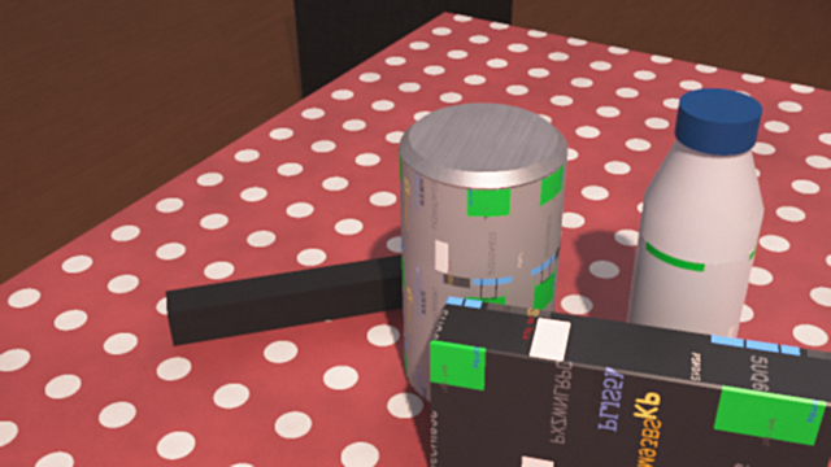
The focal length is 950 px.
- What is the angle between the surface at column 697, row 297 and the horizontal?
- 90 deg
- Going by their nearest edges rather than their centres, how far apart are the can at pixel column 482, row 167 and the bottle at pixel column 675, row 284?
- 3.1 centimeters
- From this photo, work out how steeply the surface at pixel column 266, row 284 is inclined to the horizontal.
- 0 deg
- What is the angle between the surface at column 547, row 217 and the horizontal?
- 90 deg
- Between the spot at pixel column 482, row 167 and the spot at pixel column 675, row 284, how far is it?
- 9.3 centimeters
